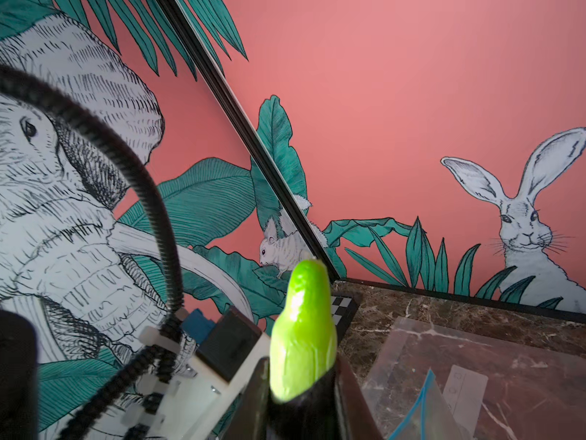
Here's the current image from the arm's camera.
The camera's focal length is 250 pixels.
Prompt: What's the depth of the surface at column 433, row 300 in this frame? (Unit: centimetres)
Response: Looks like 54.5 centimetres.

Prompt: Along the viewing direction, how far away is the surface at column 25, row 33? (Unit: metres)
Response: Approximately 0.495 metres.

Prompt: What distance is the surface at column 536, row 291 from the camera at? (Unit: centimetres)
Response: About 42.7 centimetres from the camera.

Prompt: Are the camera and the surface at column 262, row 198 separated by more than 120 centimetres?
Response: no

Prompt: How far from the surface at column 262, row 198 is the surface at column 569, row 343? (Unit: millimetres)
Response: Just about 687 millimetres.

